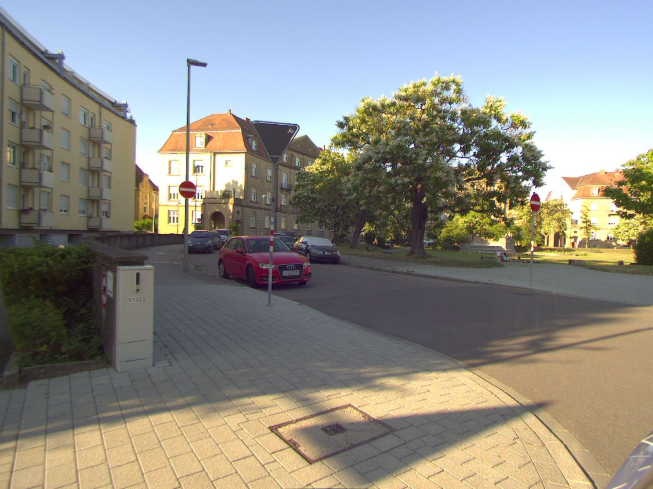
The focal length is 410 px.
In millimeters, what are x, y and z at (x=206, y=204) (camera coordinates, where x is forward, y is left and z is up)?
(61660, 18193, 5888)

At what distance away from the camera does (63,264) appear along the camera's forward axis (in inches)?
206

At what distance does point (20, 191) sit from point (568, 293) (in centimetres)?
3342

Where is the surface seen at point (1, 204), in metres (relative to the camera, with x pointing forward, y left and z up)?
(26.13, 20.83, 2.46)

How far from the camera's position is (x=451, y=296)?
9.78 meters

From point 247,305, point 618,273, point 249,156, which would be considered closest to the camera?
point 247,305

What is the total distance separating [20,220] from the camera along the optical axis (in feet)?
92.9

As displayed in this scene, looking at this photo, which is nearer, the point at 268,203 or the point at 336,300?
the point at 336,300

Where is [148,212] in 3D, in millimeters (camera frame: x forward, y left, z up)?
(76876, 33695, 5925)

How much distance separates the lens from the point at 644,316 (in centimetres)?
773

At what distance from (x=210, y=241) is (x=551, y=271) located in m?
20.7

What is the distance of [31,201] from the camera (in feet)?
98.8

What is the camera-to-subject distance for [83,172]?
127ft

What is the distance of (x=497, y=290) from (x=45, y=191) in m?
34.9

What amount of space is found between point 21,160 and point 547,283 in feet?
108

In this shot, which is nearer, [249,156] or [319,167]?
[319,167]

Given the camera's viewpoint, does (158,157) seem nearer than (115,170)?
No

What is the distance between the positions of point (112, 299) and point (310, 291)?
15.5 feet

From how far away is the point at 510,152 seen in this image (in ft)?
74.8

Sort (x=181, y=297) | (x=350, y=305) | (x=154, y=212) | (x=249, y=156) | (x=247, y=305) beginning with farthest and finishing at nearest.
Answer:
1. (x=154, y=212)
2. (x=249, y=156)
3. (x=350, y=305)
4. (x=181, y=297)
5. (x=247, y=305)

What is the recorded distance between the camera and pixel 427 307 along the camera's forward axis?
27.5 feet

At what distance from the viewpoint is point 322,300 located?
914cm

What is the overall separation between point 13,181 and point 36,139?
3185mm
